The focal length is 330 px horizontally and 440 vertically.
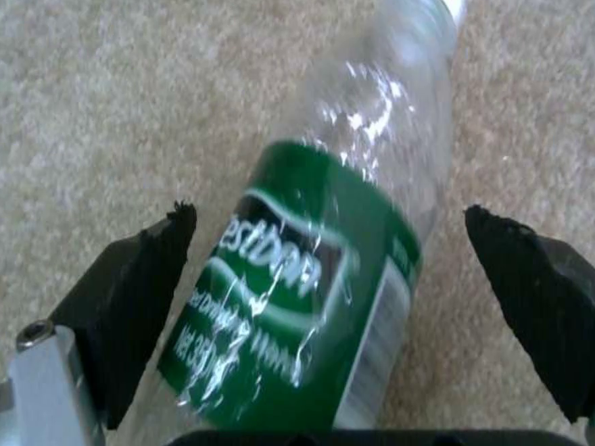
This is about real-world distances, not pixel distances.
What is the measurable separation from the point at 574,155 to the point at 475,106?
4.5 cm

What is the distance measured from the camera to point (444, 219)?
13.2 cm

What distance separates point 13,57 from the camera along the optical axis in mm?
154

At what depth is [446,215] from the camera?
0.133 m

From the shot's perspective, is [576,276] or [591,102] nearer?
[576,276]

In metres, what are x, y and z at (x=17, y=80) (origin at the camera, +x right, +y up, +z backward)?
(-0.127, 0.049, -0.150)

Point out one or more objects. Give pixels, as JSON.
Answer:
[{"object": "clear green-labelled bottle", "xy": [332, 257]}]

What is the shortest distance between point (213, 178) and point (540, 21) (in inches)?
6.85

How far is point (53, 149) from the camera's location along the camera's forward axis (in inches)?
5.51

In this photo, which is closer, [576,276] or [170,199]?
[576,276]

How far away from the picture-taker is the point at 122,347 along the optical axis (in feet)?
0.260

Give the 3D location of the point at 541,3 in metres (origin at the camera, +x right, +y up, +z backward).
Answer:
(0.128, 0.087, -0.167)

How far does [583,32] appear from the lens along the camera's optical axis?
16.1cm

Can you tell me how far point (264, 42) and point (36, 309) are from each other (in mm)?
124

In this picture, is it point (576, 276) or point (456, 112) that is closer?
point (576, 276)

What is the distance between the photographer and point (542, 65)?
0.155 meters

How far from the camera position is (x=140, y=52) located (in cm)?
15.5
